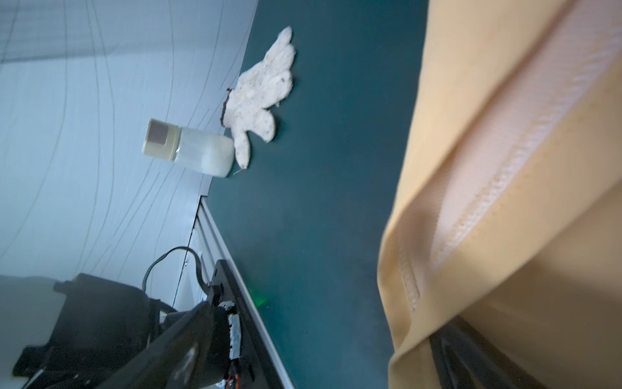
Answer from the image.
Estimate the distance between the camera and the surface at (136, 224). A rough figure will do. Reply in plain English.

The scene depth at the surface at (136, 224) is 443 mm.

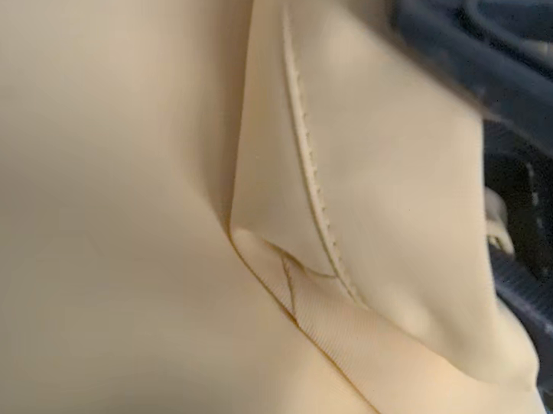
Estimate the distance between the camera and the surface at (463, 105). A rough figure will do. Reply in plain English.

The scene depth at the surface at (463, 105) is 85 mm.

